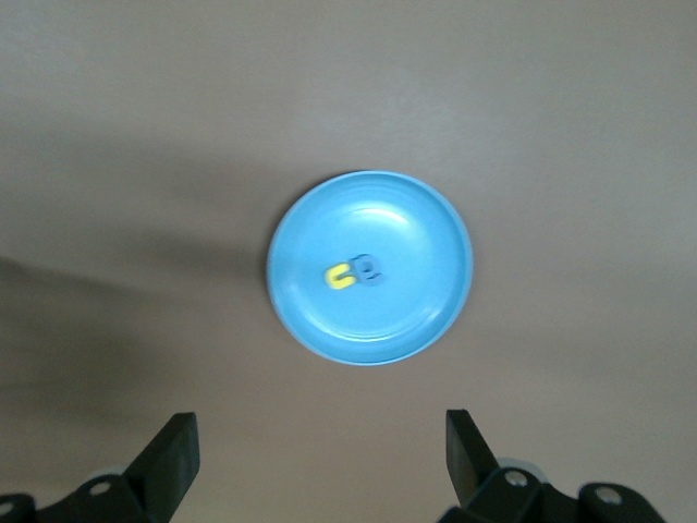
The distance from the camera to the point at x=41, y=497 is 474 millimeters.
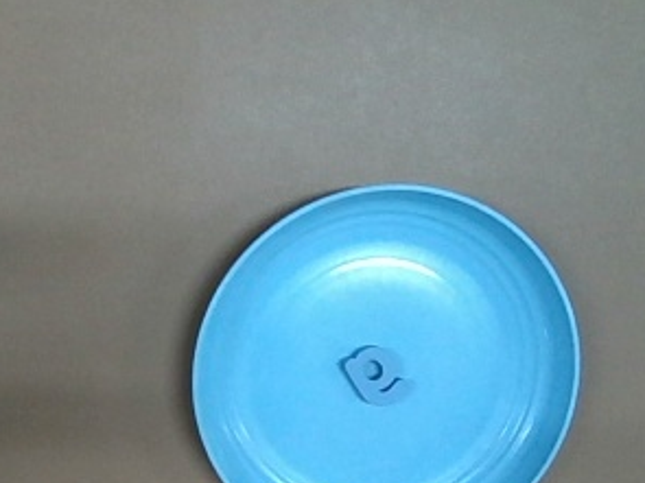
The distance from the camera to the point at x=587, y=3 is 457 millimeters.
